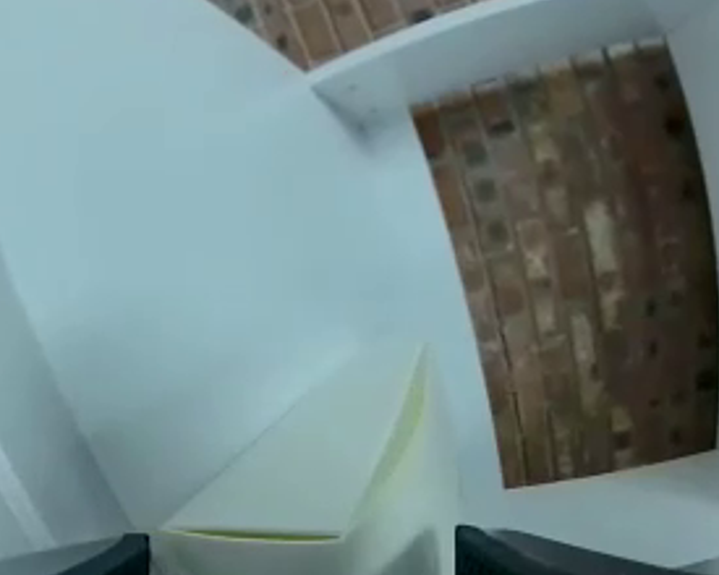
Which is farther away in this picture, the surface at [579, 50] or the surface at [649, 416]?
=> the surface at [649, 416]
Answer this for the image: the surface at [477, 359] closer to the camera than the surface at [411, 69]? Reply YES or NO.
=> NO
What's the camera's distance to the surface at [537, 343]?
=> 69.3 cm
How far off is the surface at [589, 372] from whoever took this picture?
=> 68.1 cm
How far away from the viewer does the surface at [579, 427] sit?
=> 70.1 cm
What's the 3D distance the surface at [411, 69] to the surface at [579, 427]?
=> 67.5 cm
